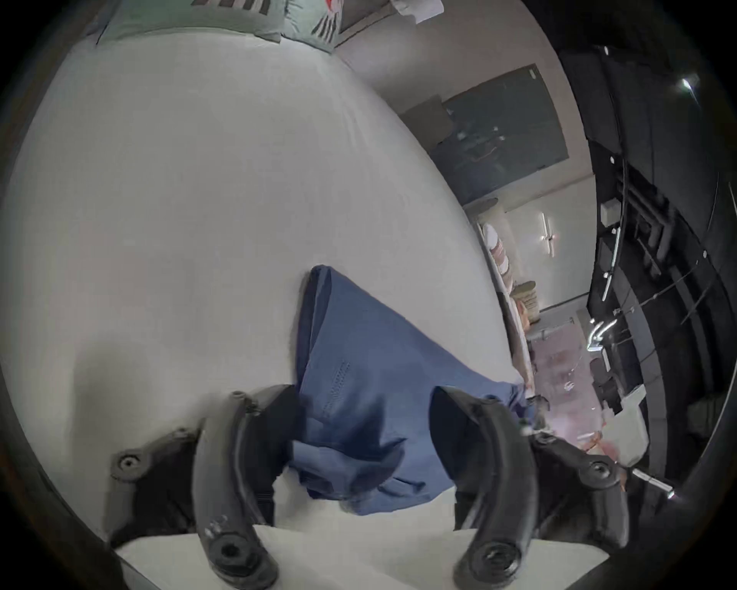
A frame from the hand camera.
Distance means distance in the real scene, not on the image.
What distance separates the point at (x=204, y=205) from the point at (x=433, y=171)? Around 1086 mm, point to point.
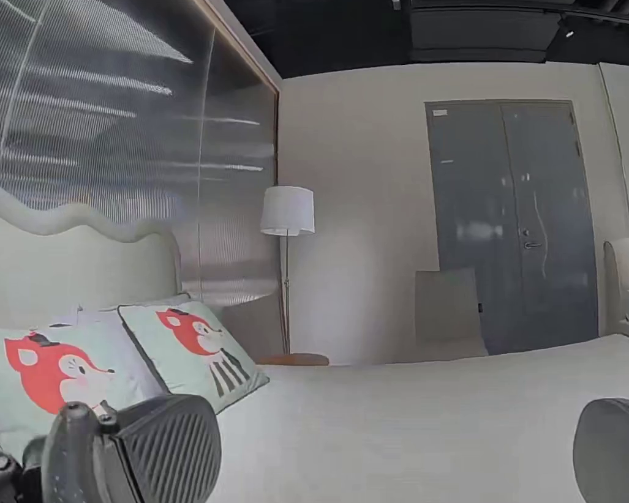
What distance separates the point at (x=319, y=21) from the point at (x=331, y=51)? Around 444 mm, point to point.
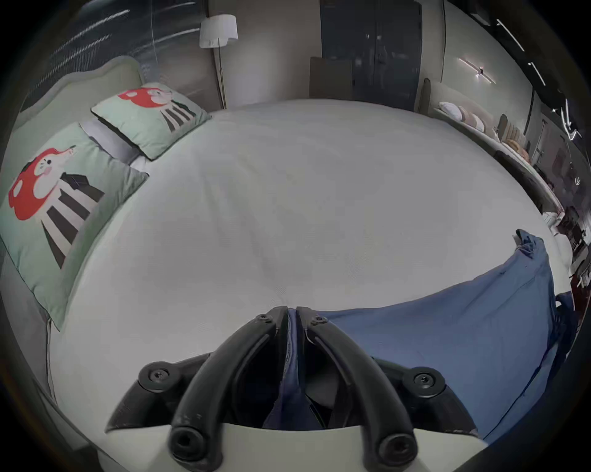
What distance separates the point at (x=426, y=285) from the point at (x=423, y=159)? Around 318 mm, point to point.
